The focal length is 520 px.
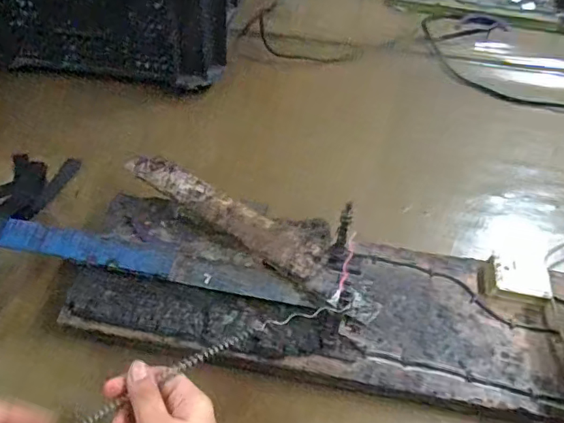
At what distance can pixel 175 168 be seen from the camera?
501 mm

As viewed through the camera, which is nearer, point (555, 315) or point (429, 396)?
point (429, 396)

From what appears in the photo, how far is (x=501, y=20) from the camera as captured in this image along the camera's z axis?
878 mm

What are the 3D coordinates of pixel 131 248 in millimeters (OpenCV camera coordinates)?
(-133, 33, 447)

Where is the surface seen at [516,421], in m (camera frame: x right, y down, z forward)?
(0.181, 0.164, 0.420)

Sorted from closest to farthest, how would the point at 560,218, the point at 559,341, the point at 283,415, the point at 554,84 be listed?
the point at 283,415 < the point at 559,341 < the point at 560,218 < the point at 554,84

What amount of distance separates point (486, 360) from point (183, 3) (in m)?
0.513

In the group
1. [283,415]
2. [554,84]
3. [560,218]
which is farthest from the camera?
[554,84]

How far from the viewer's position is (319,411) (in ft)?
1.369

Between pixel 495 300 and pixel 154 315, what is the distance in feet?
0.986

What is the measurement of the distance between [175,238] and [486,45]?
0.615 m

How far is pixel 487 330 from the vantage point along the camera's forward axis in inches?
18.19

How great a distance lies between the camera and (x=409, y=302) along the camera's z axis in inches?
18.90

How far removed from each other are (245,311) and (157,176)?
0.156 m

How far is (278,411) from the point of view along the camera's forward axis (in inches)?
16.26

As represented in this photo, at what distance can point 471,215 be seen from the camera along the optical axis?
24.86 inches

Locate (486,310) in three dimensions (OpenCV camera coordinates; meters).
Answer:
(0.179, 0.088, 0.474)

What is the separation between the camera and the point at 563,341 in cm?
45.5

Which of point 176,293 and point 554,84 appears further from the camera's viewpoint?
point 554,84

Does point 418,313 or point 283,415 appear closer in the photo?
point 283,415

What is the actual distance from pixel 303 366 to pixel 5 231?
0.289 meters

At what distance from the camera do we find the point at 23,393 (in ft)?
1.387

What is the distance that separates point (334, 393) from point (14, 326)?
0.289 m
